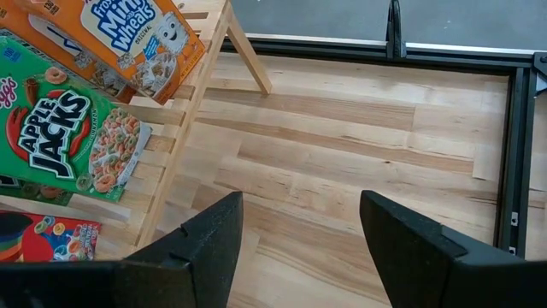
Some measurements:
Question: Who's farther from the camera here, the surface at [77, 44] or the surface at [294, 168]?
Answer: surface at [294, 168]

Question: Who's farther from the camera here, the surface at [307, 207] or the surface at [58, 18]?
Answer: surface at [307, 207]

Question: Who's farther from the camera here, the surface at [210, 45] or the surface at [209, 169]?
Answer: surface at [209, 169]

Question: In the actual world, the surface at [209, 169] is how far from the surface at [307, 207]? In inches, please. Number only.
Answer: 6.4

